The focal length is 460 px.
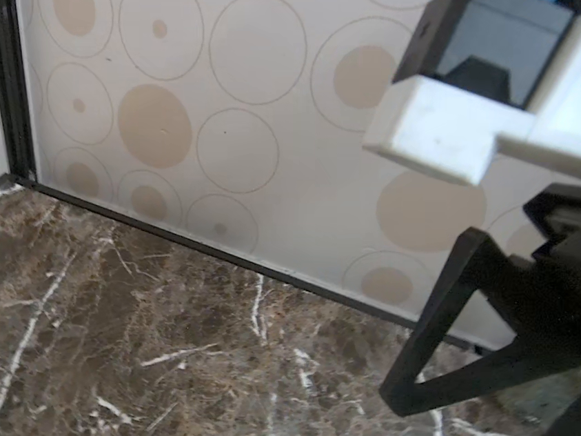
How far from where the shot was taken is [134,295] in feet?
1.608

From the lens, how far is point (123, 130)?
23.53 inches

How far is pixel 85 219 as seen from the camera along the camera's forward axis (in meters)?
0.562

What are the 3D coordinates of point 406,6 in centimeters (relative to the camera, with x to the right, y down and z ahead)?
(9.2, -17.2, 48.3)

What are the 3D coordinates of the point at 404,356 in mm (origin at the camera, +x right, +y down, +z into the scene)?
(47, 58, 220)

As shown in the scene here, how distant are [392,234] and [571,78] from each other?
460 millimetres

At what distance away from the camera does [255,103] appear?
55.0 centimetres

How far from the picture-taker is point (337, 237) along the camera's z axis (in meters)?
0.619

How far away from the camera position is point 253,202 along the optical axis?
0.616 metres

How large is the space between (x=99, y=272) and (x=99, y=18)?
0.277m

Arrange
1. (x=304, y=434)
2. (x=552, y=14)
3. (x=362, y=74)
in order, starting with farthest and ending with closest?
(x=362, y=74)
(x=304, y=434)
(x=552, y=14)

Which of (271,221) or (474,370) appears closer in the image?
(474,370)

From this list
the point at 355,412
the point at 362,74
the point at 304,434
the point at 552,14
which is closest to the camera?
the point at 552,14

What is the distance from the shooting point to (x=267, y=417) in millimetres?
426

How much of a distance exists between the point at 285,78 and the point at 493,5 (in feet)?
1.313

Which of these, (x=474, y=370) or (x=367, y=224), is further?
(x=367, y=224)

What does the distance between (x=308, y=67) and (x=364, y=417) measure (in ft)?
1.085

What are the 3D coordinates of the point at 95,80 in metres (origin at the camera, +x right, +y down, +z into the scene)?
(-0.246, -0.166, 0.568)

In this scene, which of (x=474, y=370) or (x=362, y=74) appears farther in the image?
(x=362, y=74)

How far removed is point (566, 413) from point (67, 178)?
0.665 m

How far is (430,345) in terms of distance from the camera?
8.60 inches

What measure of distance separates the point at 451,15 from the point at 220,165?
0.470 meters

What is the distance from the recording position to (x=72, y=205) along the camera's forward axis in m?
0.573
